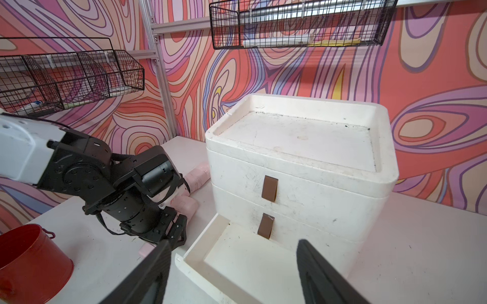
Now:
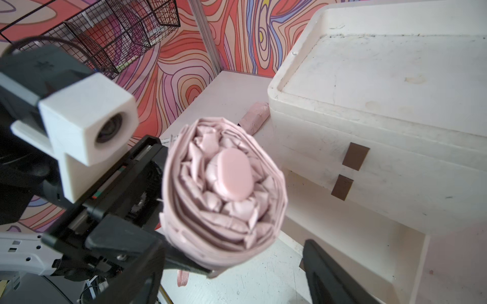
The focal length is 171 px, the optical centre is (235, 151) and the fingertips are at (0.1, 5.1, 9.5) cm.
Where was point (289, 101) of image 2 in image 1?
[220, 141]
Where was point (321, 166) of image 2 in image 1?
[249, 206]
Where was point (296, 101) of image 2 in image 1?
[225, 141]
